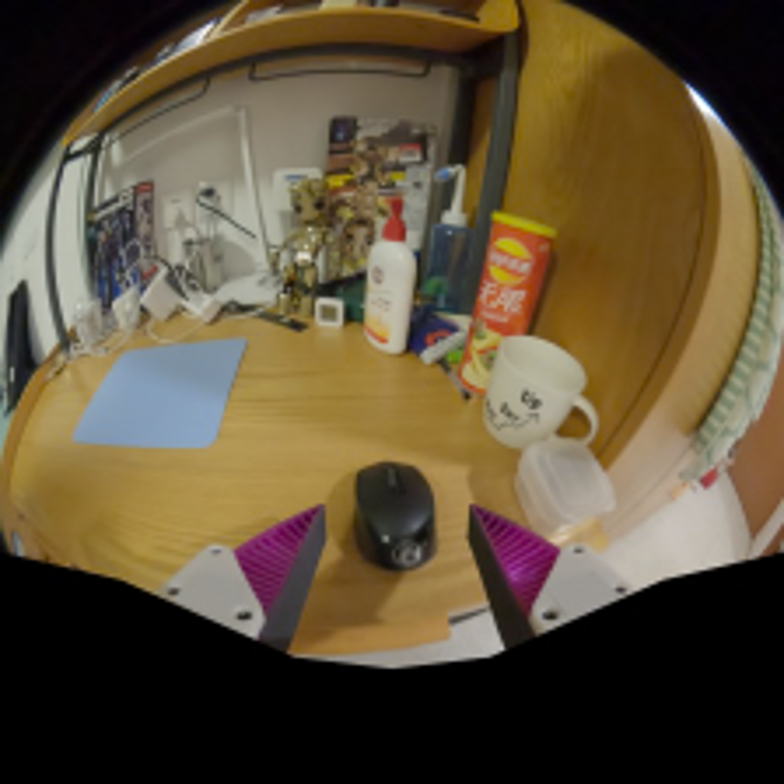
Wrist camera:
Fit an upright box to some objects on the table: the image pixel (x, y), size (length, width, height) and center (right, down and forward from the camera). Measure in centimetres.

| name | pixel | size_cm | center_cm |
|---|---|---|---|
| black computer mouse | [393, 523] | [8.5, 5.5, 3.9] | [0.2, 9.4, 21.6] |
| clear plastic container | [558, 488] | [8.4, 8.2, 4.6] | [14.8, 9.0, 23.3] |

